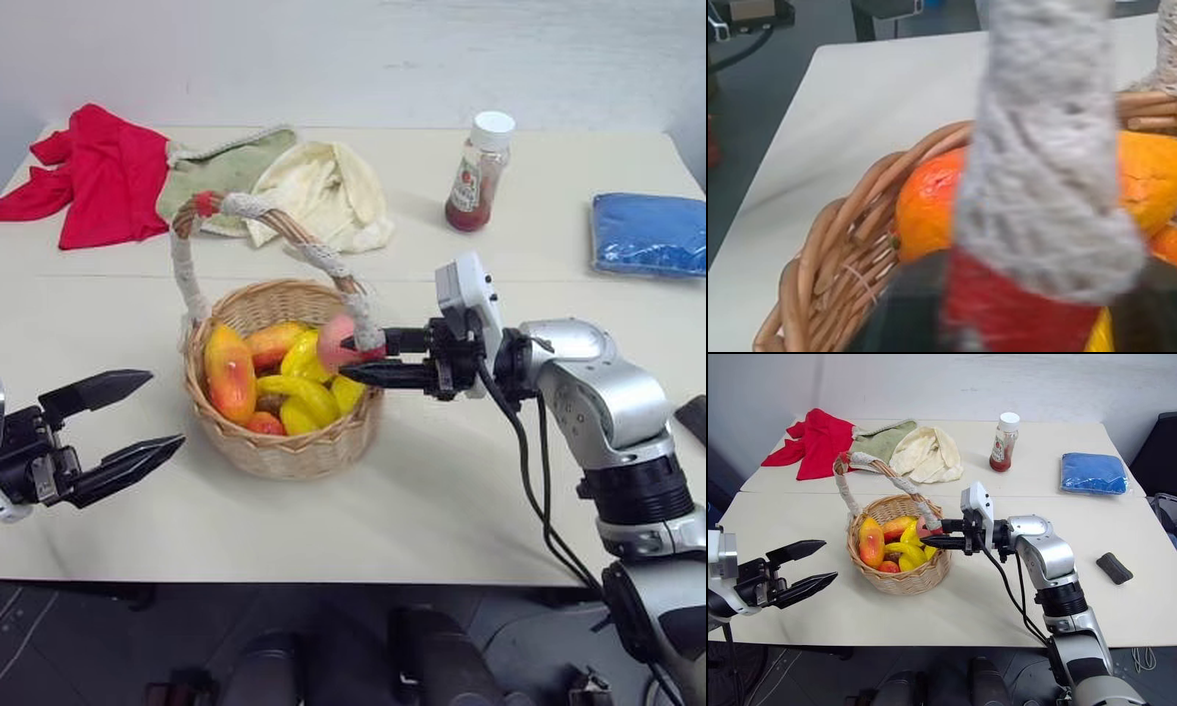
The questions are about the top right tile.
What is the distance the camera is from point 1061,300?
63 millimetres

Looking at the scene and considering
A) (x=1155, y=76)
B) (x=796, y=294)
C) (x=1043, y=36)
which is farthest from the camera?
(x=1155, y=76)

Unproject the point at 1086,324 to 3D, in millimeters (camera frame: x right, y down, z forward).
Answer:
(16, 16, 66)

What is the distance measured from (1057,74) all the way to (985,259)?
0.020 metres

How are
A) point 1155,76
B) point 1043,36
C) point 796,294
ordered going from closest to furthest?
point 1043,36, point 796,294, point 1155,76

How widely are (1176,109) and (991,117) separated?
192mm

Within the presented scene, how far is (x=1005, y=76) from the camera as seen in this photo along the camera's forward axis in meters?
0.062

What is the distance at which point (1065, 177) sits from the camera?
6.0 cm

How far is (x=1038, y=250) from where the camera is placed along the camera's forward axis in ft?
0.201

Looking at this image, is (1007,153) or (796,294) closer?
(1007,153)

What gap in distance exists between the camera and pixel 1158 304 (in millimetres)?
72

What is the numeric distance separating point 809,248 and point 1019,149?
122 millimetres

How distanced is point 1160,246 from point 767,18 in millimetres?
182

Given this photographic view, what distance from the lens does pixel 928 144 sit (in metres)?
0.223

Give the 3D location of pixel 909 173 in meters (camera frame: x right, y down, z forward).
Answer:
(-0.011, -0.001, 0.213)

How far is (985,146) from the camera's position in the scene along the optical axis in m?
0.064

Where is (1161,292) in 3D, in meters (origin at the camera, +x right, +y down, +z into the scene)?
(0.027, 0.014, 0.073)

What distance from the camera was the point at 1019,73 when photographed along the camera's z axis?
0.061 m

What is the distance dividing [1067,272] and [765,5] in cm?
23.0

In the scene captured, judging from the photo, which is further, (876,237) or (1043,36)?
(876,237)

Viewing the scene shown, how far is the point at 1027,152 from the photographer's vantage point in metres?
0.061

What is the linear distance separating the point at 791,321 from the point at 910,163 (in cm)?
8.1

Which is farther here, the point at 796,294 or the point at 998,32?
the point at 796,294
